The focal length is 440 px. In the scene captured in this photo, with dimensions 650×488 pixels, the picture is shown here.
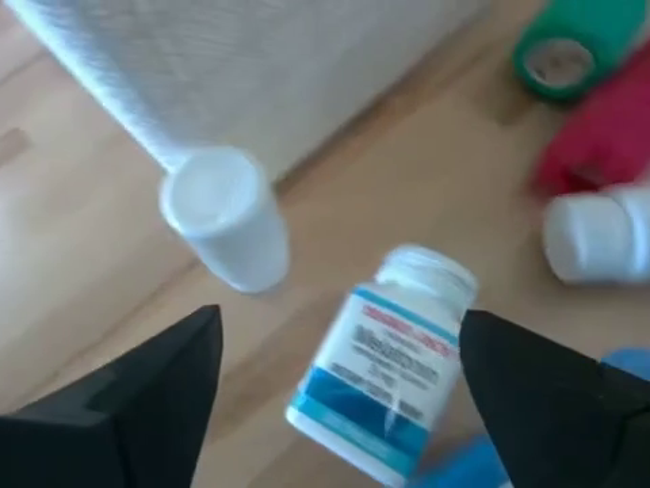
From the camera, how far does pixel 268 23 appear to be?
14.7cm

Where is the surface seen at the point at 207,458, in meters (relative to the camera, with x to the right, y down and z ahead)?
(-0.050, 0.092, 0.184)

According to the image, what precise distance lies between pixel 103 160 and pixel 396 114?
0.172 meters

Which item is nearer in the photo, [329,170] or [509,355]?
[509,355]

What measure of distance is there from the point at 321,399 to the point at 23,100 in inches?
10.95

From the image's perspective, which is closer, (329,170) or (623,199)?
(623,199)

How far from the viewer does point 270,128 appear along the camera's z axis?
7.54 inches

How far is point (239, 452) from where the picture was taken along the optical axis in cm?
18.4

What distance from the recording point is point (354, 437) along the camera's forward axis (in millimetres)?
148

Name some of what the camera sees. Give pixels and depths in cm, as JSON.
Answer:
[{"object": "blue-labelled pill bottle", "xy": [386, 359], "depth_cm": 15.8}, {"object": "small white bottle", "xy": [224, 217], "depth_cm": 14.4}]

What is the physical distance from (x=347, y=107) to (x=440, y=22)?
7.2 centimetres

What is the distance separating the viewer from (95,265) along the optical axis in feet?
0.740

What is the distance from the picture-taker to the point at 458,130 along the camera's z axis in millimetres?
241

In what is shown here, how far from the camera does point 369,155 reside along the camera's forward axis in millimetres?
239

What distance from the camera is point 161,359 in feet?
0.241

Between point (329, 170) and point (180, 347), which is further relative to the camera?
point (329, 170)

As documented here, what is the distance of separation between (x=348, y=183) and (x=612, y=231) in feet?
0.387

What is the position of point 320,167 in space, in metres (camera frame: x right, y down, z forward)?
(-0.003, -0.041, 0.238)
